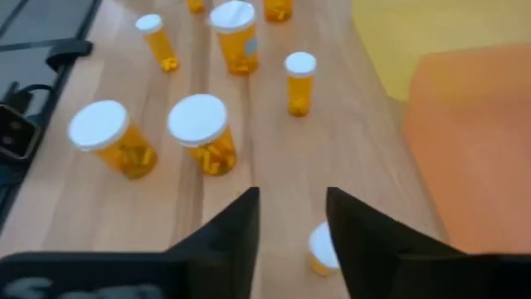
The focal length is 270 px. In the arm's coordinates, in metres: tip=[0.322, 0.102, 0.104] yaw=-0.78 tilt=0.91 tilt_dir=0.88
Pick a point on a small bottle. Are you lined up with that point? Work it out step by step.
Small bottle: at (320, 249)
Going straight down, the gripper lands at: (299, 253)
Gap right in the picture ~ 0.013 m
Gap up in the picture ~ -0.009 m
Picture right, in the arm's axes = (cos(yaw), sin(yaw)) = (cos(-0.78), sin(-0.78)) = (0.711, -0.703)
Picture up, in the arm's axes = (-sin(yaw), cos(yaw)) = (0.703, 0.711)
Move = gap right * picture right + gap up * picture up = 0.013 * (0.711, -0.703) + (-0.009) * (0.703, 0.711) = (0.003, -0.016) m
Goal = tip + move = (0.322, 0.102) + (0.003, -0.016) = (0.325, 0.086) m
Distance to move = sqrt(0.003**2 + (-0.016)**2) = 0.016 m
Lined up (within 0.02 m)? 0.016 < 0.02, so yes
